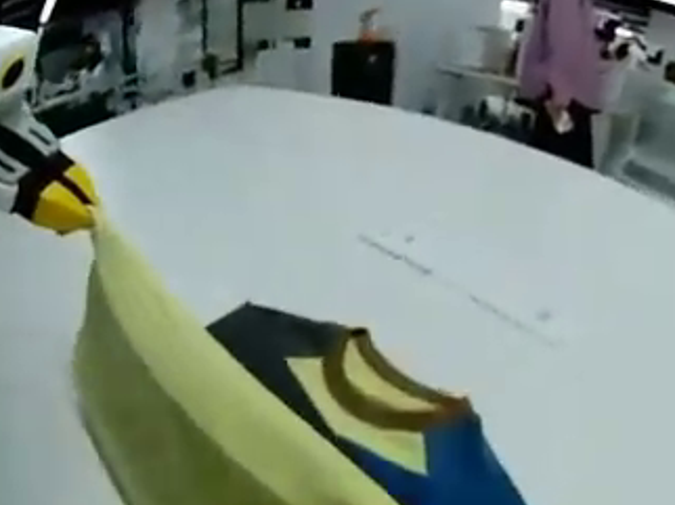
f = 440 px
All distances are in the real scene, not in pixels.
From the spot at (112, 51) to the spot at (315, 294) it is 558.5 centimetres.
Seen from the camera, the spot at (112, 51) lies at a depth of 454.5 centimetres.
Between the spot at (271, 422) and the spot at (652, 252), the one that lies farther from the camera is the spot at (652, 252).
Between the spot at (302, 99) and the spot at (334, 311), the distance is 116.3 centimetres.
